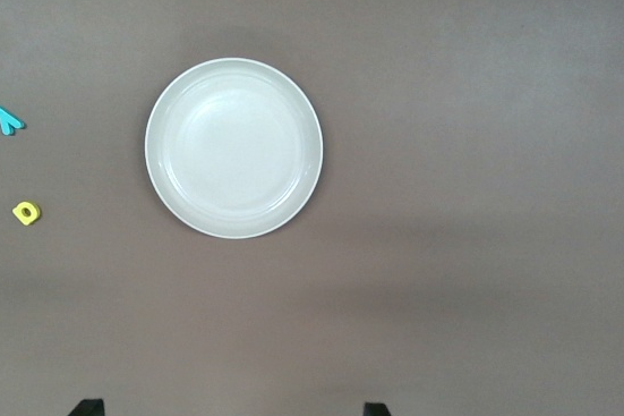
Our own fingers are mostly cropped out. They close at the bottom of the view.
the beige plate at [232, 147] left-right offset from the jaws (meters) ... left by 0.025
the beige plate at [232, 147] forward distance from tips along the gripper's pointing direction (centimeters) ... 36.4
